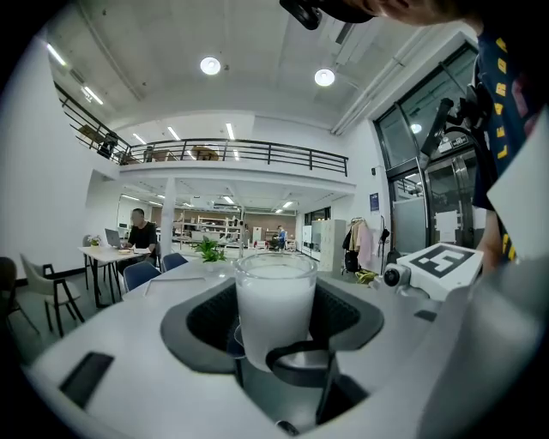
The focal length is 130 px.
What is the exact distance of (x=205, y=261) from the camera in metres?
1.007

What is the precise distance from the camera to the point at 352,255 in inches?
118.63

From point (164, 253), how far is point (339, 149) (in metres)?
6.286

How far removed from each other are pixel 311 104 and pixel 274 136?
6.250 ft

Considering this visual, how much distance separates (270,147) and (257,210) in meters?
3.330

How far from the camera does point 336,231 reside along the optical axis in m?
3.968

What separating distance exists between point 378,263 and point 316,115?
16.207 feet

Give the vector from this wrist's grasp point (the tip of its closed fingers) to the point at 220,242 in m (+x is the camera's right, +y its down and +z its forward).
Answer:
(-1.362, 0.594, 2.988)

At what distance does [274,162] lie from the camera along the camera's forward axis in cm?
361.2

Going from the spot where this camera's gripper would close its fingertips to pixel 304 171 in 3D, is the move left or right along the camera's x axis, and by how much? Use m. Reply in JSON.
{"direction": "right", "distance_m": 0.807}

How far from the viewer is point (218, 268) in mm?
1140

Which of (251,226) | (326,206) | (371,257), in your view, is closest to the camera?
(371,257)

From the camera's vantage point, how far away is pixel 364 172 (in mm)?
3250

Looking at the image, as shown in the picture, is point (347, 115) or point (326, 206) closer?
point (347, 115)

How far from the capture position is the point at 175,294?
0.563 metres

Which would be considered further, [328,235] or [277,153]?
[328,235]

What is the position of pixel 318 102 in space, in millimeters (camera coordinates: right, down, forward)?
(1551, -4025, 3541)

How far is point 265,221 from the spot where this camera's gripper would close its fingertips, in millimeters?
6328

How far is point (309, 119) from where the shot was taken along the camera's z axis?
374.5 cm

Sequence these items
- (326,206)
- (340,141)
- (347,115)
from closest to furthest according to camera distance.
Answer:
(347,115) → (340,141) → (326,206)

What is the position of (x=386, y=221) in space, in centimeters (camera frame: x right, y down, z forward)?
(270.4, 12.2, 255.9)

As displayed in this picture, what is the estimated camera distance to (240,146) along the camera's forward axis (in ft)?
11.298

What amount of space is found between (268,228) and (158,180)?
5009 millimetres

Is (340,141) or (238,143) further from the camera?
(340,141)

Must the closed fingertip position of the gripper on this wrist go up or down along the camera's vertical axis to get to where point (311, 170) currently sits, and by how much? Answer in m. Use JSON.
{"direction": "up", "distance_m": 1.420}

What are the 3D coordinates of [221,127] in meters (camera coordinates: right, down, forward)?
(-2.329, -3.954, 4.821)

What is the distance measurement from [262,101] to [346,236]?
4.915 m
